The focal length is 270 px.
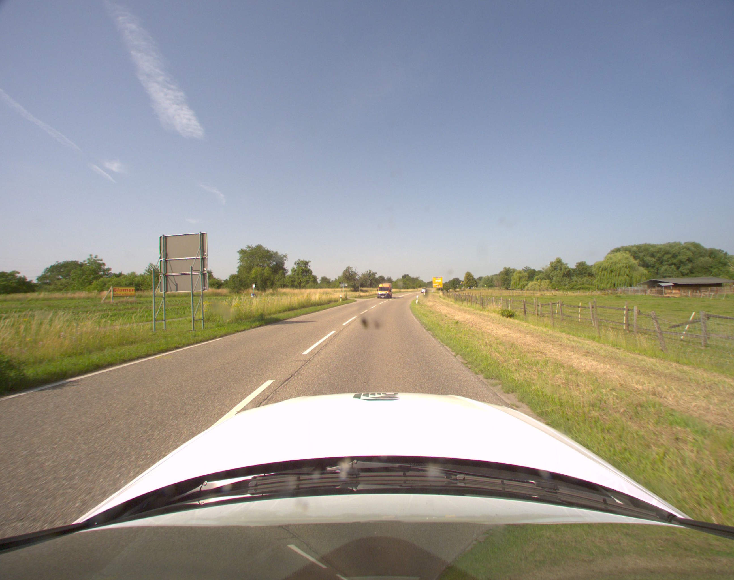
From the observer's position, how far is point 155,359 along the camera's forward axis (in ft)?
20.7

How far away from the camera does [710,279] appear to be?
62.9 metres

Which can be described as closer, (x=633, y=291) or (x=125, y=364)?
(x=125, y=364)

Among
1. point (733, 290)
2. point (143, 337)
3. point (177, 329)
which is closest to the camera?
point (143, 337)

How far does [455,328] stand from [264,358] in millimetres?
6885

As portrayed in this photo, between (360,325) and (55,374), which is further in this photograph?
(360,325)

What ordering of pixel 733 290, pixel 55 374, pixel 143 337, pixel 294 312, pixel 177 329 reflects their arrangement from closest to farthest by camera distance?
pixel 55 374 < pixel 143 337 < pixel 177 329 < pixel 294 312 < pixel 733 290

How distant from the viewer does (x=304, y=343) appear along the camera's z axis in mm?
8038

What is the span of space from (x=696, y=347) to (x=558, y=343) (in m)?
5.56

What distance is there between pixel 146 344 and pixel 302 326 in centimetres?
561

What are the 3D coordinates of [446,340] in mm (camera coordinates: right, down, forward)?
(2193, 1504, 8078)

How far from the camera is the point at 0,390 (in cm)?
416

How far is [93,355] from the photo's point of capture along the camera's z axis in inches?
254

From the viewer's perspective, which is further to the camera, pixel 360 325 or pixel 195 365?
pixel 360 325

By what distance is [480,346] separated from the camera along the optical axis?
275 inches

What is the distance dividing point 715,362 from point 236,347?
13.6m

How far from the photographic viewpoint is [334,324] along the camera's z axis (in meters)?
12.6

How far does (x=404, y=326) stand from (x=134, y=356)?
349 inches

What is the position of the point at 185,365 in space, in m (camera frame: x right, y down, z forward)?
(-3.88, 1.58, 5.70)

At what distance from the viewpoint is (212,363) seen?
5825mm

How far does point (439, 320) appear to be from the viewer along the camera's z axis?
1320 centimetres

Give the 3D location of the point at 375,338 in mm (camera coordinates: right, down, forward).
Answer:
(125, 1585, 8889)

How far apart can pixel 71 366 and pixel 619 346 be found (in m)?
14.7
